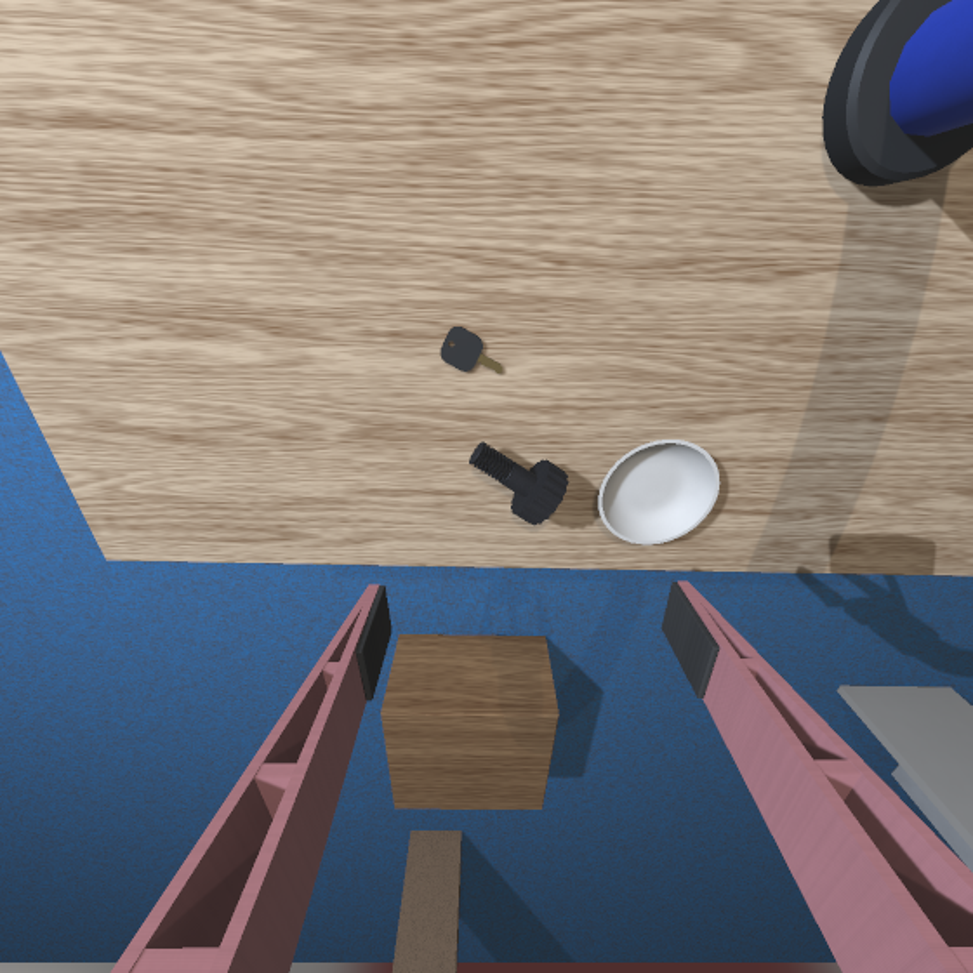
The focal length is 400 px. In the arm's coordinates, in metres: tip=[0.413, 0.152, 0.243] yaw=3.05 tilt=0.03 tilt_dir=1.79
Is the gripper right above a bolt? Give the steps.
Bolt: at (530, 487)
Spot straight below the gripper: (500, 404)
Error right in the picture ≈ 0.022 m
Error up in the picture ≈ -0.053 m
Picture right, in the arm's axes = (cos(yaw), sin(yaw)) = (cos(3.05), sin(3.05)) = (-0.996, 0.091)
Picture up, in the arm's axes = (-sin(yaw), cos(yaw)) = (-0.091, -0.996)
Move = error right × picture right + error up × picture up = 0.022 × (-0.996, 0.091) + (-0.053) × (-0.091, -0.996) = (-0.017, 0.055) m
Goal = tip + move = (0.413, 0.152) + (-0.017, 0.055) = (0.396, 0.207) m
Distance to move = √((-0.017)² + 0.055²) = 0.058 m
Lined up (within 0.02 m)? 0.058 ≥ 0.02, so no
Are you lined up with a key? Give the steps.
Key: at (466, 351)
Spot straight below the gripper: (500, 404)
Error right in the picture ≈ -0.023 m
Error up in the picture ≈ 0.038 m
Picture right, in the arm's axes = (cos(yaw), sin(yaw)) = (cos(3.05), sin(3.05)) = (-0.996, 0.091)
Picture up, in the arm's axes = (-sin(yaw), cos(yaw)) = (-0.091, -0.996)
Move = error right × picture right + error up × picture up = -0.023 × (-0.996, 0.091) + 0.038 × (-0.091, -0.996) = (0.019, -0.040) m
Goal = tip + move = (0.413, 0.152) + (0.019, -0.040) = (0.432, 0.112) m
Distance to move = √(0.019² + (-0.040)²) = 0.044 m
Lined up (within 0.02 m)? 0.044 ≥ 0.02, so no
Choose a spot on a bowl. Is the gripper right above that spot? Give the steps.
Bowl: at (659, 492)
Spot straight below the gripper: (500, 404)
Error right in the picture ≈ 0.131 m
Error up in the picture ≈ -0.074 m
Picture right, in the arm's axes = (cos(yaw), sin(yaw)) = (cos(3.05), sin(3.05)) = (-0.996, 0.091)
Picture up, in the arm's axes = (-sin(yaw), cos(yaw)) = (-0.091, -0.996)
Move = error right × picture right + error up × picture up = 0.131 × (-0.996, 0.091) + (-0.074) × (-0.091, -0.996) = (-0.124, 0.086) m
Goal = tip + move = (0.413, 0.152) + (-0.124, 0.086) = (0.289, 0.238) m
Distance to move = √((-0.124)² + 0.086²) = 0.151 m
Lined up (within 0.02 m)? 0.151 ≥ 0.02, so no
